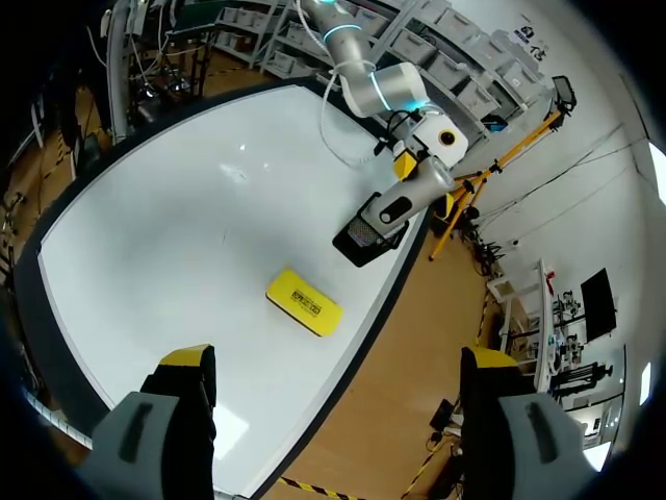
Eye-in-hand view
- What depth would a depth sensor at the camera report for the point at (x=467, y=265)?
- 77.9 inches
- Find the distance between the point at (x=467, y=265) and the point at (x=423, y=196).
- 84.0 inches
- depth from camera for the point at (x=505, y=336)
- 63.2 inches
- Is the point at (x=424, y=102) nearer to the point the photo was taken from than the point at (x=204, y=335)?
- no
